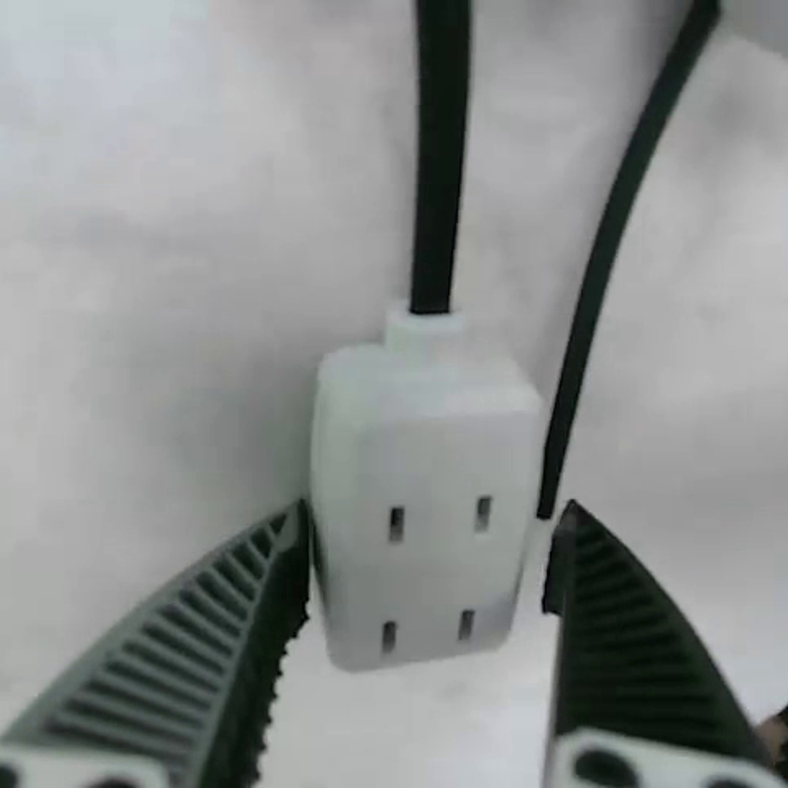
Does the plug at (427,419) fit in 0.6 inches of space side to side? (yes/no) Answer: no
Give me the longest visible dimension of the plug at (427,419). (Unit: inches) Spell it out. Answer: two inches
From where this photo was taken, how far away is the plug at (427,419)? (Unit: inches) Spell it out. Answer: four inches
